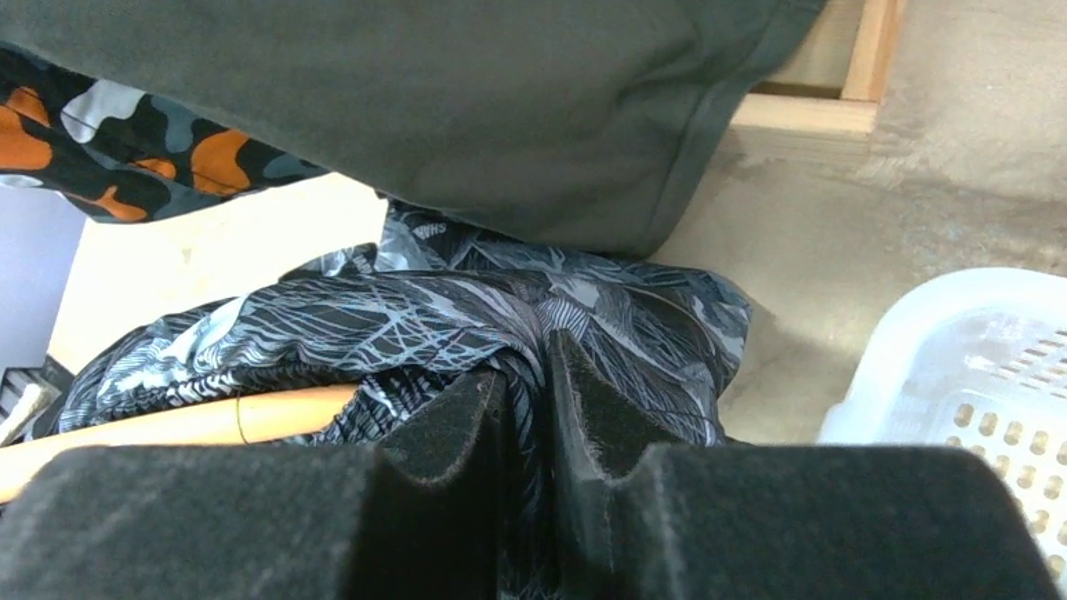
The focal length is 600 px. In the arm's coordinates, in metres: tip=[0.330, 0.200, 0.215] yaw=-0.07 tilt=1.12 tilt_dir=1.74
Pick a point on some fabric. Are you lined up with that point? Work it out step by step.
Fabric: pixel (512, 76)
Spot straight below the gripper: (703, 362)
Error right in the image ≈ -0.032 m
Error up in the image ≈ 0.102 m
Image right, in the arm's axes = (cos(yaw), sin(yaw)) = (cos(-0.07), sin(-0.07)) = (0.998, -0.070)
Image up, in the arm's axes = (-sin(yaw), cos(yaw)) = (0.070, 0.998)
Move = error right × image right + error up × image up = -0.032 × (0.998, -0.070) + 0.102 × (0.070, 0.998) = (-0.025, 0.104) m
New position = tip + move = (0.330, 0.200) + (-0.025, 0.104) = (0.305, 0.304) m
Distance to move = √((-0.025)² + 0.104²) = 0.107 m
Lined up (within 0.02 m)? 0.107 ≥ 0.02, so no
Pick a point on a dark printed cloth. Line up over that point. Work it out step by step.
Dark printed cloth: pixel (427, 306)
Spot straight below the gripper: (703, 362)
Error right in the image ≈ -0.018 m
Error up in the image ≈ 0.008 m
Image right, in the arm's axes = (cos(yaw), sin(yaw)) = (cos(-0.07), sin(-0.07)) = (0.998, -0.070)
Image up, in the arm's axes = (-sin(yaw), cos(yaw)) = (0.070, 0.998)
Move = error right × image right + error up × image up = -0.018 × (0.998, -0.070) + 0.008 × (0.070, 0.998) = (-0.017, 0.009) m
New position = tip + move = (0.330, 0.200) + (-0.017, 0.009) = (0.313, 0.209) m
Distance to move = √((-0.017)² + 0.009²) = 0.019 m
Already lined up (within 0.02 m)? 0.019 < 0.02, so yes
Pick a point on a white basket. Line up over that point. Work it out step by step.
White basket: pixel (984, 373)
Spot straight below the gripper: (703, 362)
Error right in the image ≈ 0.125 m
Error up in the image ≈ -0.008 m
Image right, in the arm's axes = (cos(yaw), sin(yaw)) = (cos(-0.07), sin(-0.07)) = (0.998, -0.070)
Image up, in the arm's axes = (-sin(yaw), cos(yaw)) = (0.070, 0.998)
Move = error right × image right + error up × image up = 0.125 × (0.998, -0.070) + (-0.008) × (0.070, 0.998) = (0.124, -0.017) m
New position = tip + move = (0.330, 0.200) + (0.124, -0.017) = (0.454, 0.183) m
Distance to move = √(0.124² + (-0.017)²) = 0.125 m
Already lined up (within 0.02 m)? 0.125 ≥ 0.02, so no
